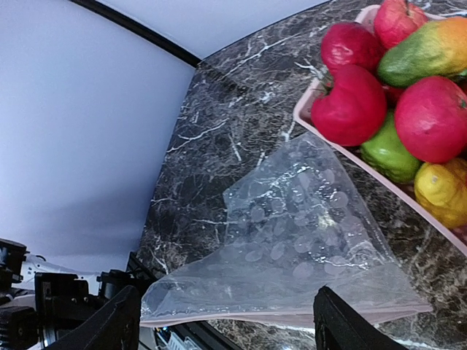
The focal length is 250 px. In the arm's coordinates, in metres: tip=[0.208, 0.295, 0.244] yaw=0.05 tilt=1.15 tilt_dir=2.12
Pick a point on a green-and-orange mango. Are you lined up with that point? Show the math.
Green-and-orange mango: at (428, 58)
Spot straight below the gripper: (372, 285)
Error right in the image ≈ 0.135 m
Error up in the image ≈ 0.164 m
Image right, in the arm's axes = (cos(yaw), sin(yaw)) = (cos(0.05), sin(0.05)) = (0.999, 0.050)
Image up, in the arm's axes = (-sin(yaw), cos(yaw)) = (-0.050, 0.999)
Move = error right * image right + error up * image up = 0.135 * (0.999, 0.050) + 0.164 * (-0.050, 0.999) = (0.127, 0.171) m
Goal = tip + move = (0.208, 0.295) + (0.127, 0.171) = (0.335, 0.466) m
Length of the move = sqrt(0.127^2 + 0.171^2) = 0.213 m
Lined up (within 0.02 m)? 0.213 >= 0.02, so no
